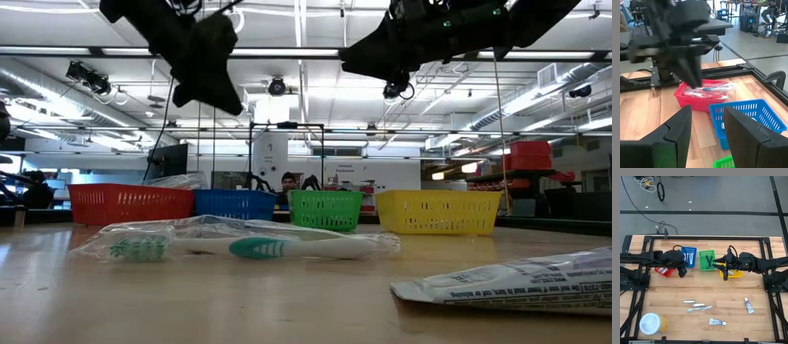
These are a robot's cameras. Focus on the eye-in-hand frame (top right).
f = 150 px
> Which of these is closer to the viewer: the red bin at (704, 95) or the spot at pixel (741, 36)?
the red bin at (704, 95)
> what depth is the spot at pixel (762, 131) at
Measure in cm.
6.7 cm
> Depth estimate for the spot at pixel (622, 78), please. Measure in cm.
54.8 cm
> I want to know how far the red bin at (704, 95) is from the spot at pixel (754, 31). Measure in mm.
4622 mm
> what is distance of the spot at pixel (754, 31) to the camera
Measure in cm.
453.3 cm
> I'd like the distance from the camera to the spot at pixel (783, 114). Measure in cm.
44.8 cm
